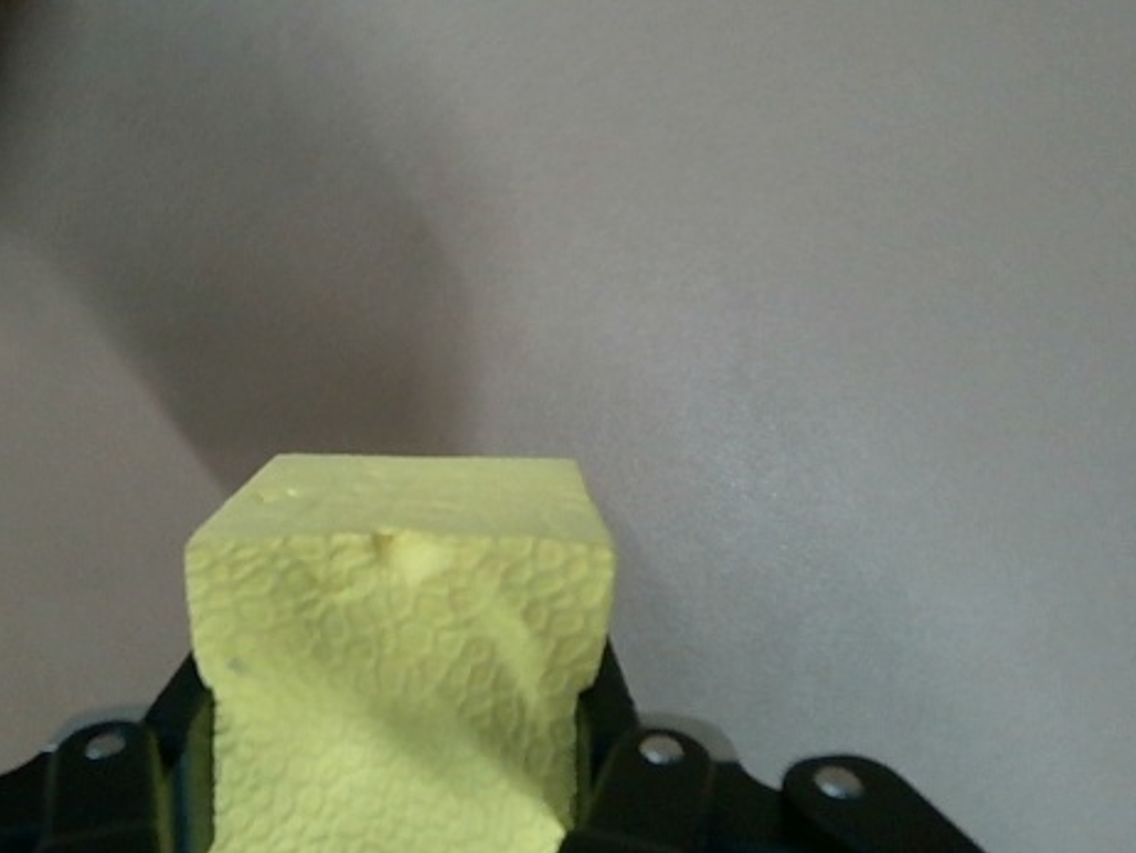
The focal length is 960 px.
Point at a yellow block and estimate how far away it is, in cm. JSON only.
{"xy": [402, 612], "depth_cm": 12.7}
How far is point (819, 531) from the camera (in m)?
0.254
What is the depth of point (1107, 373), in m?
0.245
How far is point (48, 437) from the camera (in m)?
0.250
